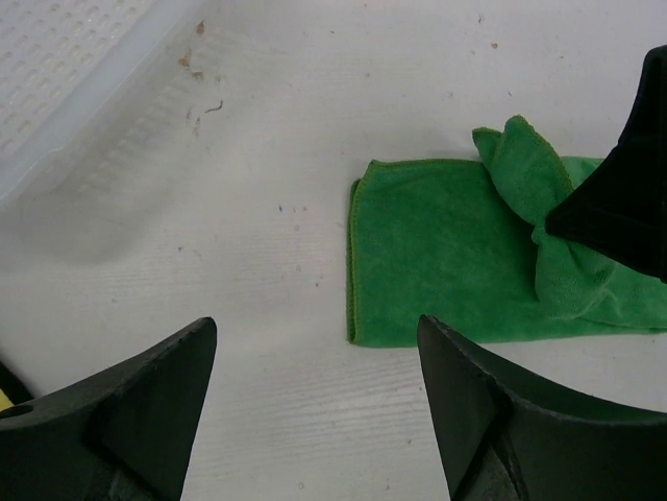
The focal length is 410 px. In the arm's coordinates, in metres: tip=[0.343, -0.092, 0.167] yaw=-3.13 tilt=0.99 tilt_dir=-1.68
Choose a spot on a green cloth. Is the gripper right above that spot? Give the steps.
Green cloth: pixel (450, 242)
Going straight down, the gripper lands at: (287, 314)
Gap right in the picture ≈ 0.127 m
Gap up in the picture ≈ 0.056 m
Picture right, in the arm's axes = (cos(yaw), sin(yaw)) = (cos(-3.13), sin(-3.13)) = (-1.000, -0.012)
Picture up, in the arm's axes = (-sin(yaw), cos(yaw)) = (0.012, -1.000)
Move = gap right × picture right + gap up × picture up = 0.127 × (-1.000, -0.012) + 0.056 × (0.012, -1.000) = (-0.126, -0.058) m
Target = tip + move = (0.343, -0.092) + (-0.126, -0.058) = (0.217, -0.150) m
Length of the move = √((-0.126)² + (-0.058)²) = 0.139 m
Lined up (within 0.02 m)? 0.139 ≥ 0.02, so no
